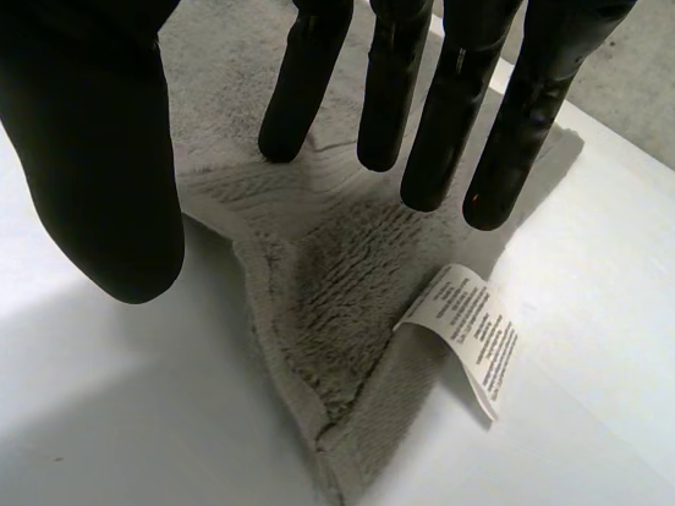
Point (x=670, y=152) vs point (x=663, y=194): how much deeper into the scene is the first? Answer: 7.7 cm.
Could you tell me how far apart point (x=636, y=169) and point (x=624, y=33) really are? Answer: 17.5 cm.
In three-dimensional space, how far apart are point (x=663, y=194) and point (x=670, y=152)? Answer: 11.4 cm.
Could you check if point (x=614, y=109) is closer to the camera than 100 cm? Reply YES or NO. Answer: YES.
